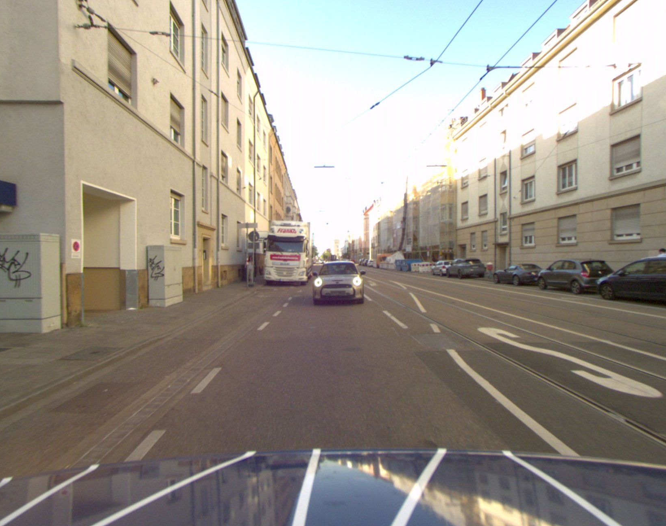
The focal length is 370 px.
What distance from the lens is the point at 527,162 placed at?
2710 cm

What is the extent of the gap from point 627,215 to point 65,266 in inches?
910

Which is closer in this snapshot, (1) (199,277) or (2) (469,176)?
(1) (199,277)

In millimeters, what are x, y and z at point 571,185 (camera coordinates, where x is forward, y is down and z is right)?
(23025, -4640, 14271)

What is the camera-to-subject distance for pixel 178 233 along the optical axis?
1379 cm

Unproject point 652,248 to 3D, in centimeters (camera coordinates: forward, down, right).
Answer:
(1722, -62, 1419)

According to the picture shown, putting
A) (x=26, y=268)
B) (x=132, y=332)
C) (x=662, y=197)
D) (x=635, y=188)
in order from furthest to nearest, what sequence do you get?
1. (x=635, y=188)
2. (x=662, y=197)
3. (x=132, y=332)
4. (x=26, y=268)

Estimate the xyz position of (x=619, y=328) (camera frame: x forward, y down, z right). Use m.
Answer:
(8.43, 1.45, 6.25)

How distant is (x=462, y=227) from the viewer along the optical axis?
3886cm

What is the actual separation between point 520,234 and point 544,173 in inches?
188

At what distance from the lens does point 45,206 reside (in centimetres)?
713

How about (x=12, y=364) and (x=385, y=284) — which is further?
(x=385, y=284)

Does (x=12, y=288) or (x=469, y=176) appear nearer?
(x=12, y=288)

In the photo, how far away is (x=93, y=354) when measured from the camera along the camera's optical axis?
19.6 feet

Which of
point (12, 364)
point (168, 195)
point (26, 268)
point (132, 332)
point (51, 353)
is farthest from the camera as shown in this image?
point (168, 195)

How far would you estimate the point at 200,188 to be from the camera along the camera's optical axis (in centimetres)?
1592

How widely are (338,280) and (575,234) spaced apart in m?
17.4

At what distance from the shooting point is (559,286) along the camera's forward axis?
17686 millimetres

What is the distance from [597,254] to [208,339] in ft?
69.3

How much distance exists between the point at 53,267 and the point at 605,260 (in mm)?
23464

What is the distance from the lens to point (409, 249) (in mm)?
54345

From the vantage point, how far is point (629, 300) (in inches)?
564

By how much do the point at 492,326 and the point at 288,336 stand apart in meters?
4.70
